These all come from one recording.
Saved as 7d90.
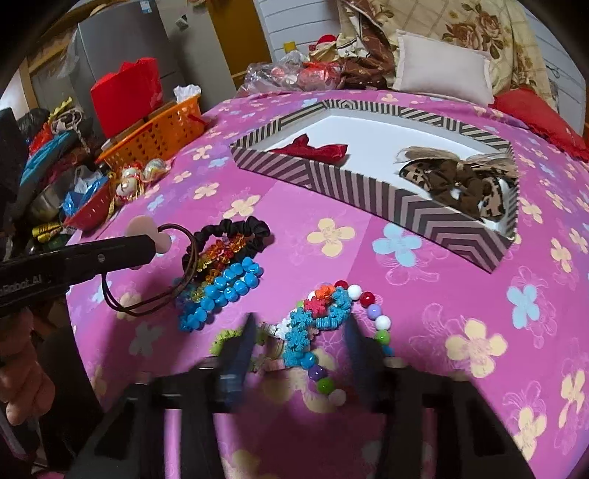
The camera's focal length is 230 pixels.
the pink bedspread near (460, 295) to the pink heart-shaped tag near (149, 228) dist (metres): 0.211
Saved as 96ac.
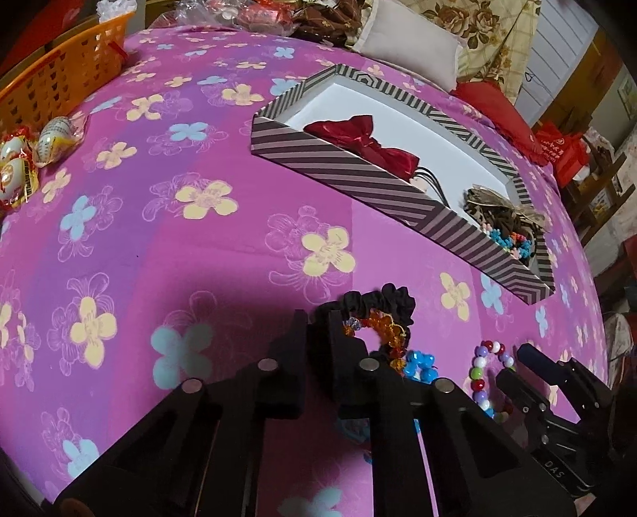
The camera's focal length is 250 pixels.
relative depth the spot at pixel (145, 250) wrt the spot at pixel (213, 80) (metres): -0.112
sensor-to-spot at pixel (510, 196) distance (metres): 0.287
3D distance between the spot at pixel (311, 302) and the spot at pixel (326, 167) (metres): 0.096
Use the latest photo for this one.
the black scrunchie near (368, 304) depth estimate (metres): 0.138
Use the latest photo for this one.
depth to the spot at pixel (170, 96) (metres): 0.187
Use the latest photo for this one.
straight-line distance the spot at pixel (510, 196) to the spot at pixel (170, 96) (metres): 0.480
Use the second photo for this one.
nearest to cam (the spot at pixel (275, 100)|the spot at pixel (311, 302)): spot at pixel (311, 302)
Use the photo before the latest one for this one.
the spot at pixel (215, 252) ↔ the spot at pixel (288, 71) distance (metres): 0.973
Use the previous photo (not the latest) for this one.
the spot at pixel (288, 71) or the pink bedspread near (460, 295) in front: pink bedspread near (460, 295)
